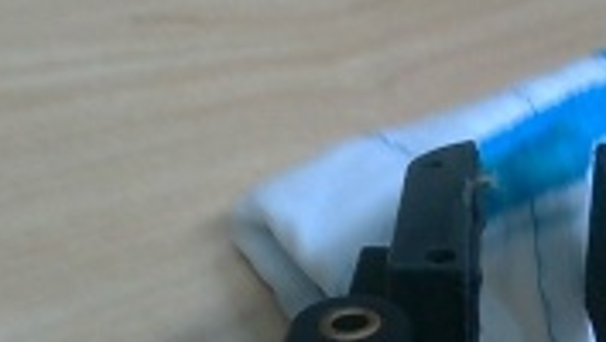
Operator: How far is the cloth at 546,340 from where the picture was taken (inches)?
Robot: I'd say 5.0 in.
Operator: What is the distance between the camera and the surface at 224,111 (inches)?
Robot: 8.1 in or so.
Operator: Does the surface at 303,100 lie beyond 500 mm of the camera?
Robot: nope
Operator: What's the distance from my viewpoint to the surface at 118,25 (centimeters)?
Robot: 22.0 cm from the camera.
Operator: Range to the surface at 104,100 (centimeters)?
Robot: The camera is 20.1 cm from the surface at 104,100.
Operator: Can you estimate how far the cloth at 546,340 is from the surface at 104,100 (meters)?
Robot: My estimate is 0.127 m.
